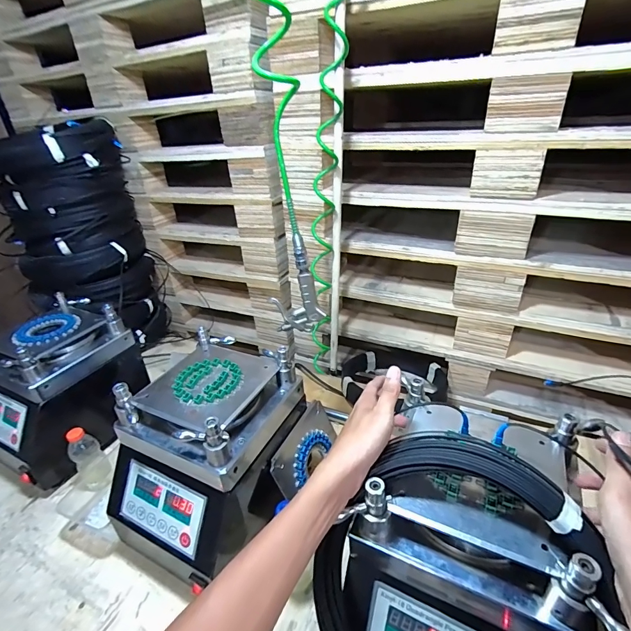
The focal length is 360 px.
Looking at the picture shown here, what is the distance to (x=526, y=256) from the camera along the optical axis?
0.763m

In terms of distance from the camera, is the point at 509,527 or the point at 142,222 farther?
the point at 142,222

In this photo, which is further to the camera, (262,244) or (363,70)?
(262,244)

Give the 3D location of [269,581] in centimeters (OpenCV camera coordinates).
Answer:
(-3.7, 21.7, 29.8)

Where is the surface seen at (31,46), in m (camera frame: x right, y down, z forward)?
(-0.932, -0.884, 1.196)

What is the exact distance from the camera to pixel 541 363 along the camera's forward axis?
84.9 cm

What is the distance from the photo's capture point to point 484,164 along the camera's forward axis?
70.4 centimetres

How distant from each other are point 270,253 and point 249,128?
0.319 m

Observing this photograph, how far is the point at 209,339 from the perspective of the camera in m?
0.681

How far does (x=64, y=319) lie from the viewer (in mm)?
804

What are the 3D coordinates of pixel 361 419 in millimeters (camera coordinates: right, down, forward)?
(50, 112, 393)

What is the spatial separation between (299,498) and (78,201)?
3.271 ft

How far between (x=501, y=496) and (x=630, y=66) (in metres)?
0.668

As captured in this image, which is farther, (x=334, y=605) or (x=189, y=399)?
(x=189, y=399)

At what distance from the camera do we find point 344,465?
0.355m

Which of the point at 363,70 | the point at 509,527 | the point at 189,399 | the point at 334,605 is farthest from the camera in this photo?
the point at 363,70

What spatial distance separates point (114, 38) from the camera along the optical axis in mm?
1024

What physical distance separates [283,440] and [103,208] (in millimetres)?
830

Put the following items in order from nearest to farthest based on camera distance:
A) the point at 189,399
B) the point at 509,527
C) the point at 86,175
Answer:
the point at 509,527, the point at 189,399, the point at 86,175

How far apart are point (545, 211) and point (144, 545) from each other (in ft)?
3.099

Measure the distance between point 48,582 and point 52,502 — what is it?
0.180m

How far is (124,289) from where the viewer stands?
102.5cm

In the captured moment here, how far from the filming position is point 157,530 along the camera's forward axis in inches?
20.84
